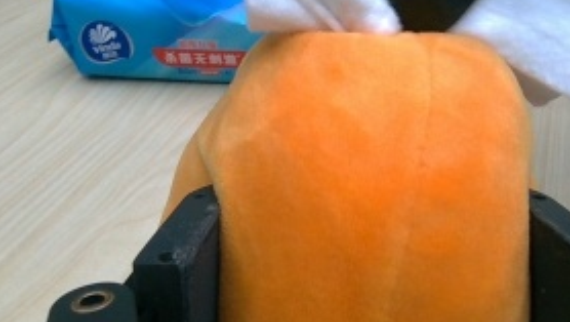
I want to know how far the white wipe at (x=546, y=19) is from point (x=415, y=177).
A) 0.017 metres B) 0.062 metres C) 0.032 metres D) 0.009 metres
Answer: B
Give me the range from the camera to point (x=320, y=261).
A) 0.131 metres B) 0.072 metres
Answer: B
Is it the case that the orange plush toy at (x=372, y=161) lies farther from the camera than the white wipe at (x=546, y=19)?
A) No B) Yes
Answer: A
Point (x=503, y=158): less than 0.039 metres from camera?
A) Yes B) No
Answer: B
